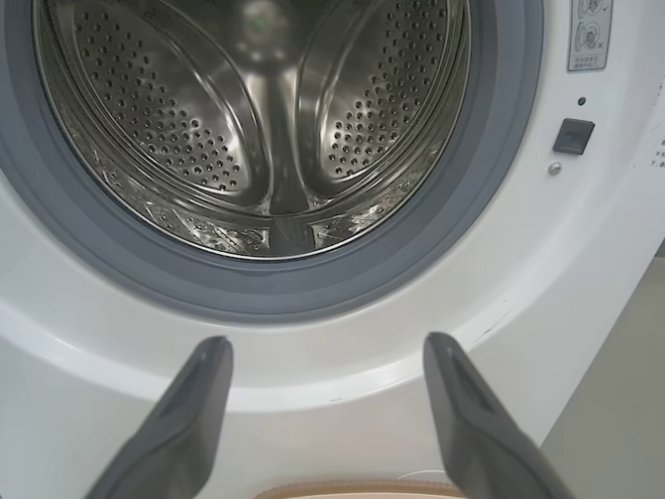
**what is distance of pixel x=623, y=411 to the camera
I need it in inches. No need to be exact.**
35 inches

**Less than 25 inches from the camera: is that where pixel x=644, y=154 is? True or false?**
true

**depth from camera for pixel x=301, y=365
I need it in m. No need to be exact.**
0.43 meters

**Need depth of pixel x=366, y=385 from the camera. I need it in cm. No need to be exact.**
43 centimeters

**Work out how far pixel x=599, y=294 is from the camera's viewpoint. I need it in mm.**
382 millimeters

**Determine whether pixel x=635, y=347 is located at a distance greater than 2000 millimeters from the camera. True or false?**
false

